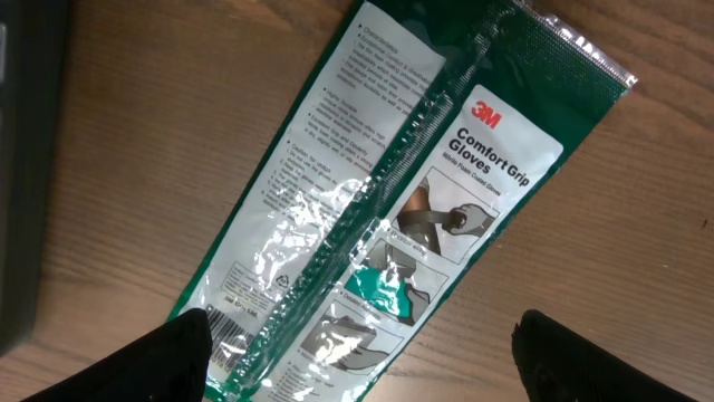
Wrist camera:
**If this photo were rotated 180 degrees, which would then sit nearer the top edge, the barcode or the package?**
the barcode

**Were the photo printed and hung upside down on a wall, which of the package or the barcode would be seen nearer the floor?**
the package

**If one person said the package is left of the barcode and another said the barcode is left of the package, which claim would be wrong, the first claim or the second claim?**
the first claim

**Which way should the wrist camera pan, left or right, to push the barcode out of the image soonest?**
right

